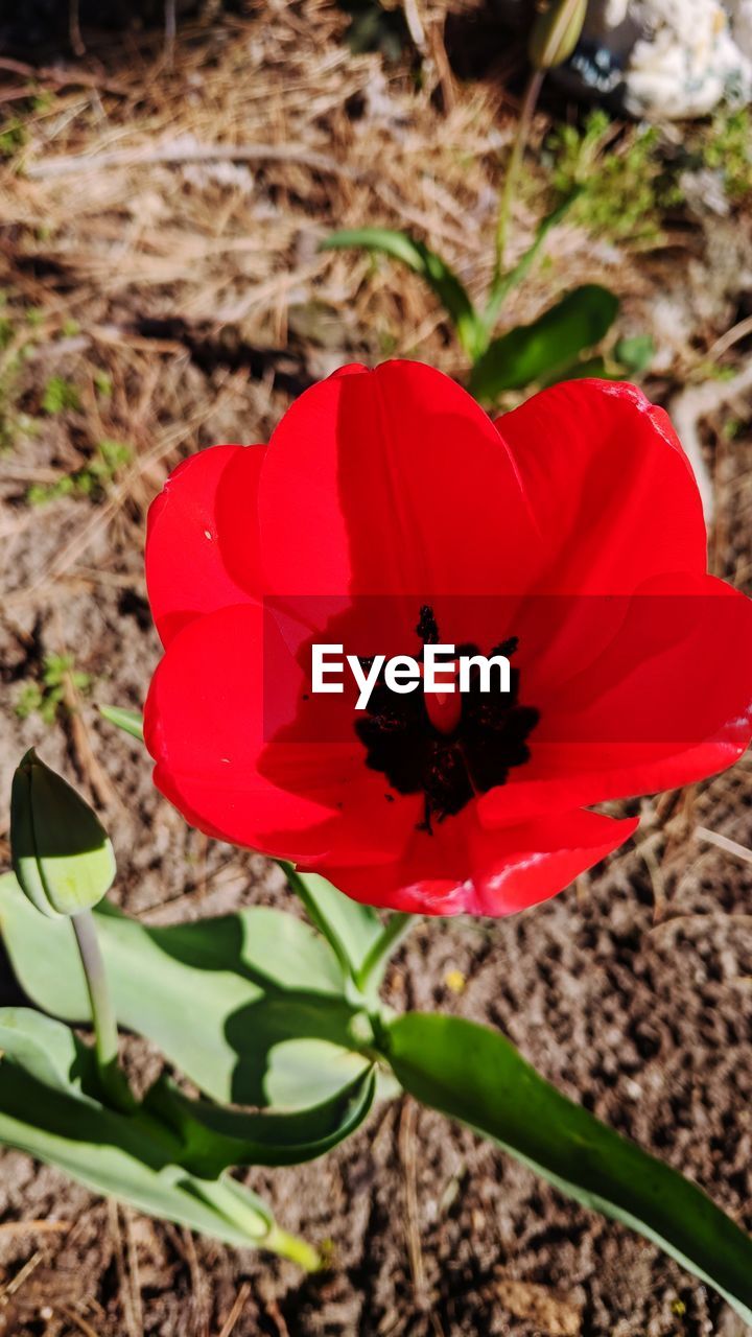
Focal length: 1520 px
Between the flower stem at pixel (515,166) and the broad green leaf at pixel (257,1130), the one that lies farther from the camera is the flower stem.
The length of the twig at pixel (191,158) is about 5 in.
